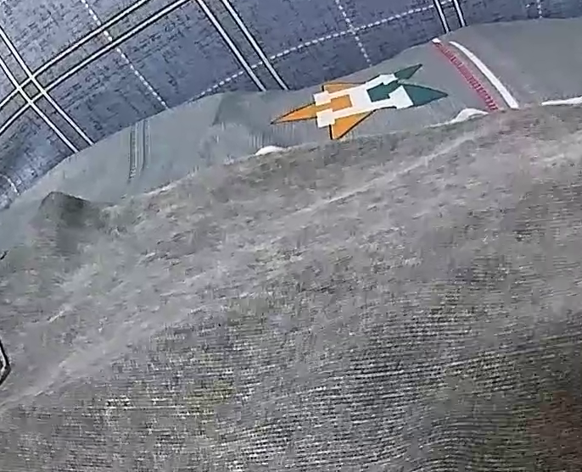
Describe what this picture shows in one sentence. A close-up of rumpled grey fabric, with a smoother grey piece bearing an orange, white and green pointed design behind it and a blue-grey checked cloth at the top.
Figure out whether the point at (307, 73) or the point at (355, 362) is nearer the camera. point at (355, 362)
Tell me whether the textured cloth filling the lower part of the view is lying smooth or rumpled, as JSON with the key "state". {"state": "rumpled"}
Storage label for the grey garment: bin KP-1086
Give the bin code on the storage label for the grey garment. KP-1086
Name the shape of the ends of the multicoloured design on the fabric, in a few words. Pointed, like arrowheads
